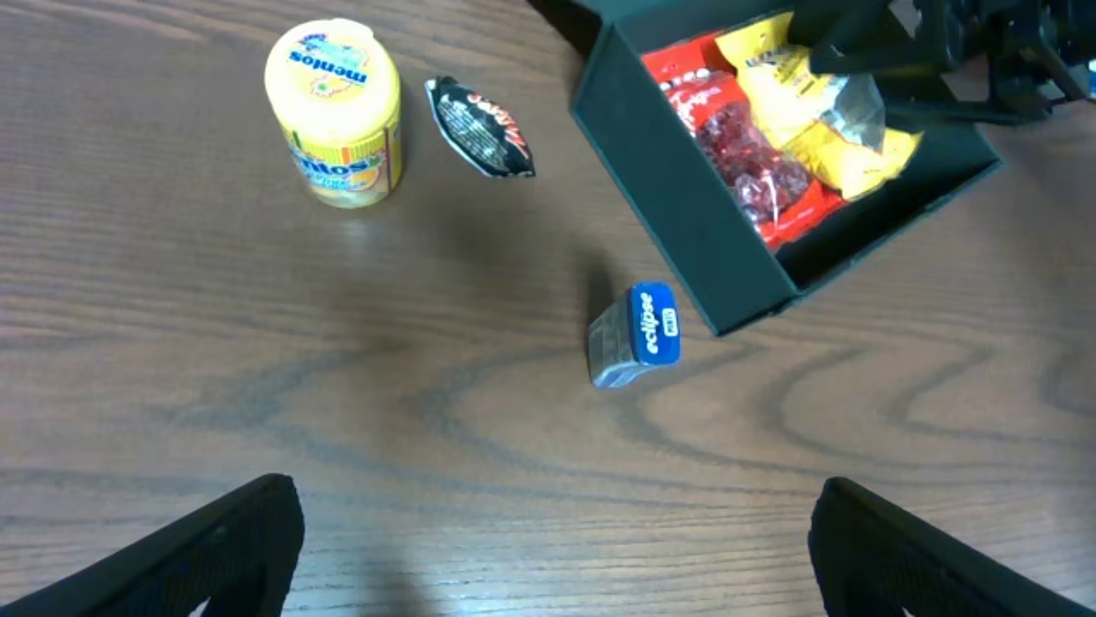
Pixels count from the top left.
Q: If the container at (x=333, y=77) were pushed sideways toward the image's nearest edge, would it go right or left?
[A] right
[B] left
A: B
Q: Which way should the camera pan to push the container at (x=333, y=77) out of the frame as quickly as possible: left or right?
[A] right
[B] left
A: A
